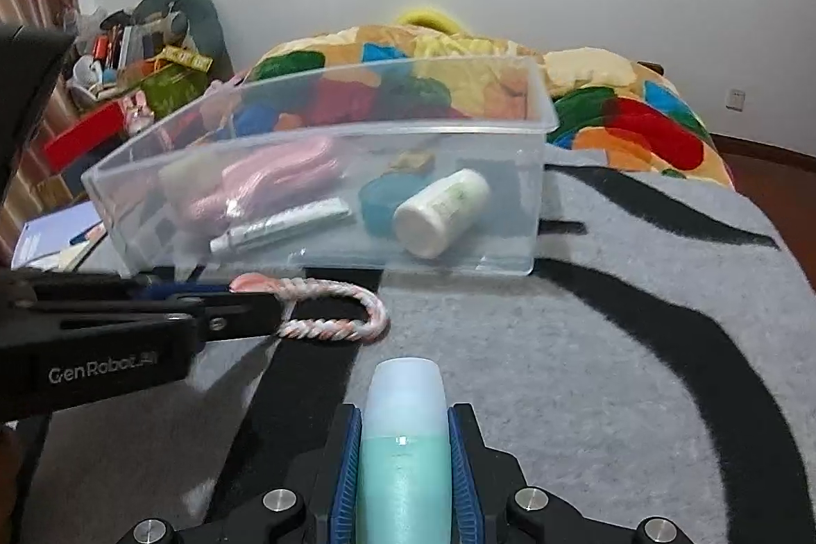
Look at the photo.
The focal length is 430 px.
[INFO] the white bottle seen at x=436, y=217 width (real) (cm): 2.5
[INFO] the colourful quilt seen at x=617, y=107 vs the mint-green bottle seen at x=405, y=483 farther: colourful quilt
[INFO] the colourful quilt seen at x=617, y=107 to the mint-green bottle seen at x=405, y=483 dist (cm): 64.1
